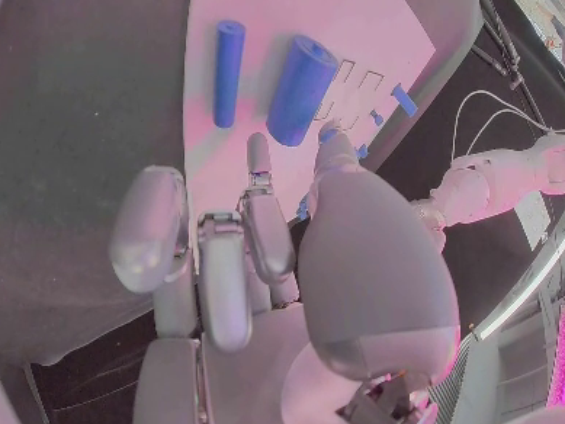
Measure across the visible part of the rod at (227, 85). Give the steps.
Physical size ≈ 4.9 cm
Edges: (225, 127), (231, 21)
Size in the image = √((231 − 225)² + (127 − 21)²) = 106 px
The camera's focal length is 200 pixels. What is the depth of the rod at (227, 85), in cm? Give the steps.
Distance = focal length × physical size / size in the image = 200 × 4.9 / 106 = 9.2 cm
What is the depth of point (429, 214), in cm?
34.9
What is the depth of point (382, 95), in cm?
26.0
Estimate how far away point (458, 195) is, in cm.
31.2
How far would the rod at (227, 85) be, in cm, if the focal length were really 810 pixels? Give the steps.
Distance = focal length × physical size / size in the image = 810 × 4.9 / 106 = 37.4 cm
